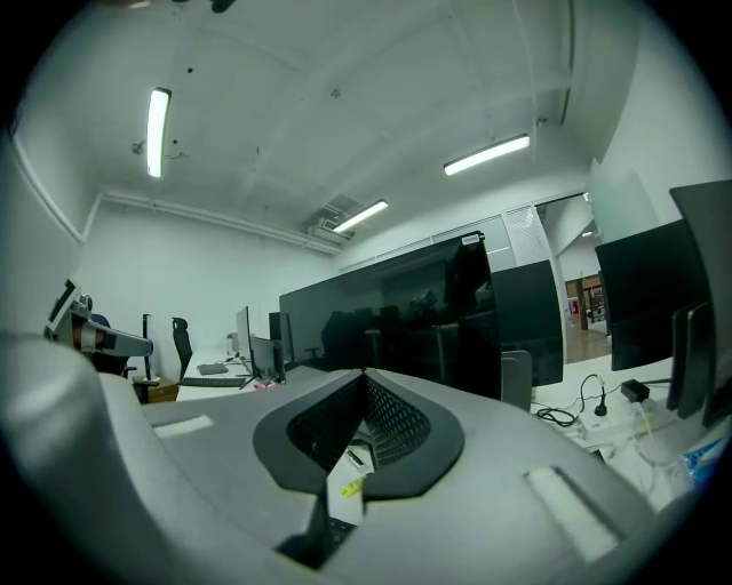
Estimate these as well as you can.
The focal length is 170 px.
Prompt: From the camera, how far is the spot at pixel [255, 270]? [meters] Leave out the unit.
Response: 2.878

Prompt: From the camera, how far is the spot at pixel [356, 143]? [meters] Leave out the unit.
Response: 2.099

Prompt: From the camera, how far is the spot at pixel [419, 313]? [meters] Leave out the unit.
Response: 0.259

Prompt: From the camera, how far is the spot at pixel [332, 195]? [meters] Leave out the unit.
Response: 2.929

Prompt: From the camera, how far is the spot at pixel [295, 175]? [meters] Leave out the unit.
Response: 2.502

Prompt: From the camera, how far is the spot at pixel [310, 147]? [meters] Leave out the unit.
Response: 2.042

